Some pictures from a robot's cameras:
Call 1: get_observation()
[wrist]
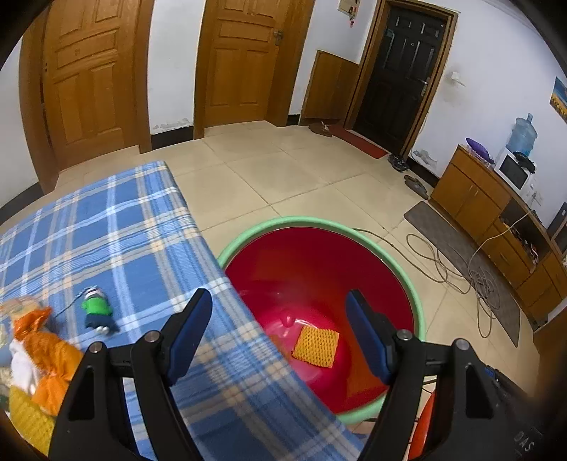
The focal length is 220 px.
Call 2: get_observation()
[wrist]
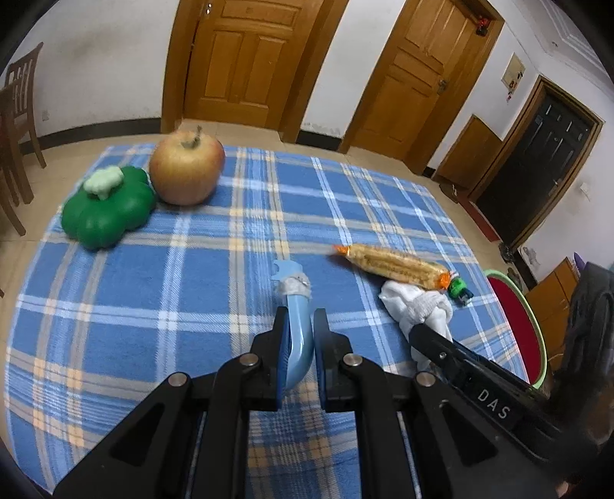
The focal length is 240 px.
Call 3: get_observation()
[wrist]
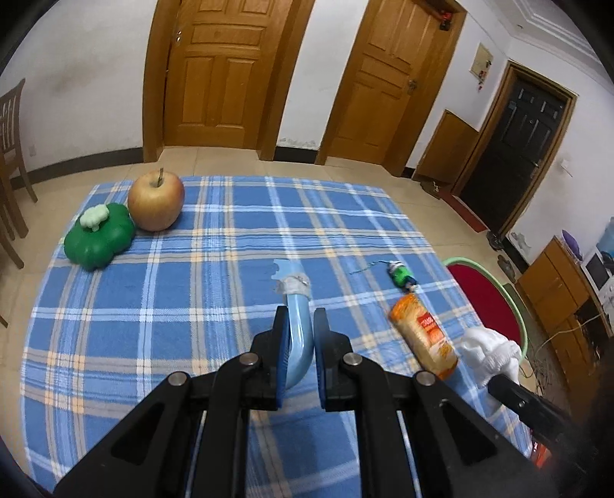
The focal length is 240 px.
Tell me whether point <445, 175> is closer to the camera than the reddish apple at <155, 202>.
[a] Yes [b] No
b
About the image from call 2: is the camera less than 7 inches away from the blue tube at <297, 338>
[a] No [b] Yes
b
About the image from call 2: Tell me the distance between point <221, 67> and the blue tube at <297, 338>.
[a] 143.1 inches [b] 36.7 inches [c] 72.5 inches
c
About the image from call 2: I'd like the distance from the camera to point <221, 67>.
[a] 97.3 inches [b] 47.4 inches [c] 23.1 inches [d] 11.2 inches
b
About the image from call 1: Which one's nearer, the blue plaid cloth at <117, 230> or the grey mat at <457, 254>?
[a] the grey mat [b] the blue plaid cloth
b
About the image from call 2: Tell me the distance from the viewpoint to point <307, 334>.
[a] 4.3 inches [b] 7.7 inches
a
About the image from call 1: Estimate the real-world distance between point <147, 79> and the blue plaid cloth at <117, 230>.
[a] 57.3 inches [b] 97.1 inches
a
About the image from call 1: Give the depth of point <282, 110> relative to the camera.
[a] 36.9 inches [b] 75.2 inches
b
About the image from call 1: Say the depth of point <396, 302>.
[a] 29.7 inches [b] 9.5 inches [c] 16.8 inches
b
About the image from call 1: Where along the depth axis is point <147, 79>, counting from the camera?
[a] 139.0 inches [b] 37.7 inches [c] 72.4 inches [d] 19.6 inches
b
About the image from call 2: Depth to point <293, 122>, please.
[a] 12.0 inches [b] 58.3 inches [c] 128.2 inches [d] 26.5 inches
b
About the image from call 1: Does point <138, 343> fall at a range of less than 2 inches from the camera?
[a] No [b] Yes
a
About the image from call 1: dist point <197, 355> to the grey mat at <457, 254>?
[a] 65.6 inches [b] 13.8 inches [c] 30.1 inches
a
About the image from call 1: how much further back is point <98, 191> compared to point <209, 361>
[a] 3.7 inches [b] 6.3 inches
a
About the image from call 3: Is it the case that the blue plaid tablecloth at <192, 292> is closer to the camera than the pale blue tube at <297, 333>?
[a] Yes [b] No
b
